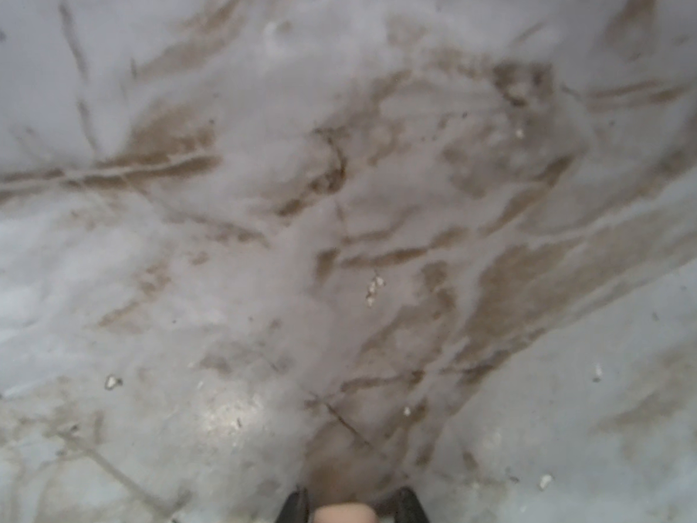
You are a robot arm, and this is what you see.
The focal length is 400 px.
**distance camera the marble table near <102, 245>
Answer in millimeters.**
Around 85 mm.

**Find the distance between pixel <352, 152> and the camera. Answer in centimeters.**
I'd say 7.9 cm.

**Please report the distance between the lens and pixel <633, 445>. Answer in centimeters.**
Approximately 8.7 cm.

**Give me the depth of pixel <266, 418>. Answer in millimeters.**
Close to 91 mm.

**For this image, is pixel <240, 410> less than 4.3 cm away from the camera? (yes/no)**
No

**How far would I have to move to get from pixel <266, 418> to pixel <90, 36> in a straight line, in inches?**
Just about 3.2 in.

